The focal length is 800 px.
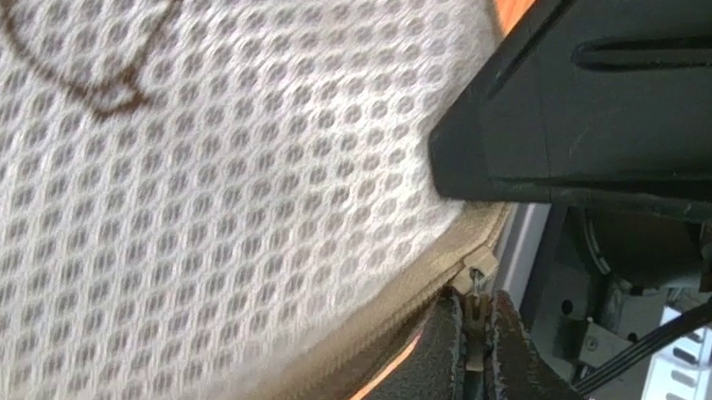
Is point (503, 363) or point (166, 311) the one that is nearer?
point (503, 363)

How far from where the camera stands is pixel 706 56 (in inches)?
4.14

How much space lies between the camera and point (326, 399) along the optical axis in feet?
0.443

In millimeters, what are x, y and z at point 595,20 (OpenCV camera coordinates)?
(36, -27, 116)

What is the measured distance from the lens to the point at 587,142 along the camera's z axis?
122mm

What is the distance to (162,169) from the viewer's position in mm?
132

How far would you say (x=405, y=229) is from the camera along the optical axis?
0.452 feet

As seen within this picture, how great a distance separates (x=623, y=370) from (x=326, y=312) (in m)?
0.236

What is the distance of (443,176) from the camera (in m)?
0.138

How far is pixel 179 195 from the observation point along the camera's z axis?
132 mm

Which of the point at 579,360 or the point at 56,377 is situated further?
the point at 579,360

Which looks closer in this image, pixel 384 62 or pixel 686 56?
pixel 686 56

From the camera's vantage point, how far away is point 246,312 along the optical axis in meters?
0.133

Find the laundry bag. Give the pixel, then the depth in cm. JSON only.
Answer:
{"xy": [17, 131], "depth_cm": 12.7}

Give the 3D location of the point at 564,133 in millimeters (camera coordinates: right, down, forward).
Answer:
(33, -11, 124)

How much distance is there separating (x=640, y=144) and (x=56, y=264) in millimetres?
91
